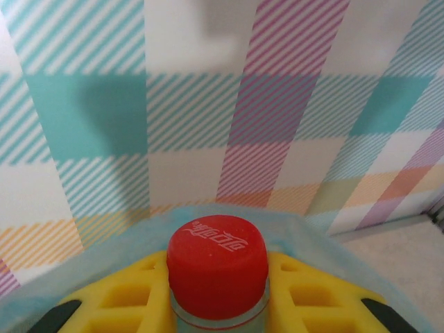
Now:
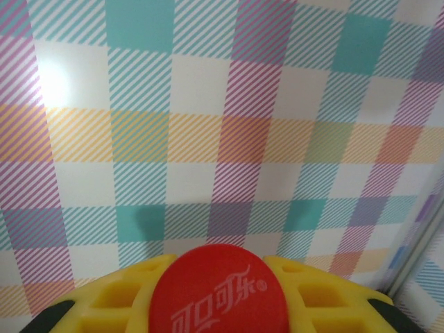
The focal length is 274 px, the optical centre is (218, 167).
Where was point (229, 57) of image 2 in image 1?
out of view
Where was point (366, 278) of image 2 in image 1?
[419, 199]
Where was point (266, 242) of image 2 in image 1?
[320, 154]
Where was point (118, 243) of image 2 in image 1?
[55, 163]
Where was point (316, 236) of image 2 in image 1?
[390, 143]
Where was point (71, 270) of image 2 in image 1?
out of view
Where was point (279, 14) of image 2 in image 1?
out of view
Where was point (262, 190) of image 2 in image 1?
[342, 49]
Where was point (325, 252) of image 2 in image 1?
[390, 168]
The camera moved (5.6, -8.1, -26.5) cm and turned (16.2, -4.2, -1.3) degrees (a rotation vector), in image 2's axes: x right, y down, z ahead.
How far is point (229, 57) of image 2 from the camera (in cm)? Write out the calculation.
Match in image 1: out of view, so can't triangulate
Depth: about 41.0 cm
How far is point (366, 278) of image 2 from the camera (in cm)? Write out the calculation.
Match in image 1: (419, 199)
Lens distortion: small
Without the rotation = (419, 199) rotated by (-16.2, 4.2, 1.3) degrees = (469, 293)
Disparity in x = 469 - 366 = 103 px
Pixels from centre = 469 - 218 = 251 px
Depth = (focal length * move right - pixels from centre * move ahead) / disparity = (274 * 5.6 - 251 * (-26.5)) / 103 = (1534.4 - (-6651.5)) / 103 = 8185.9 / 103 = 79.5 cm
